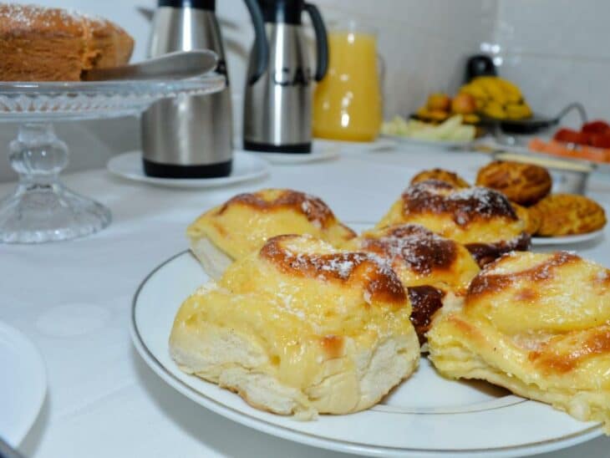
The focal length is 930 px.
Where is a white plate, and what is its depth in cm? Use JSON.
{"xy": [596, 165], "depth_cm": 134.8}
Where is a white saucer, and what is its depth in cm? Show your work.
Position in the image: (238, 173)
Edge pixels: (108, 168), (266, 173)
Apparent size = √((266 − 108)² + (173 − 168)²) = 158 px
Real size ≈ 18.4 cm
Distance from the camera = focal length × real size / apparent size = 930 × 18.4 / 158 = 108.3 cm
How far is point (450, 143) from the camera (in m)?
1.53
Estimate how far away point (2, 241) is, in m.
0.82
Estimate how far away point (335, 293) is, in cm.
61.9
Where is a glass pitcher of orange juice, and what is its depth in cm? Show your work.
Position in the image: (349, 86)
Edge pixels: (345, 139), (353, 21)
Apparent size = √((353 − 345)² + (139 − 21)²) = 118 px
Real size ≈ 18.3 cm
Distance from the camera = focal length × real size / apparent size = 930 × 18.3 / 118 = 144.2 cm
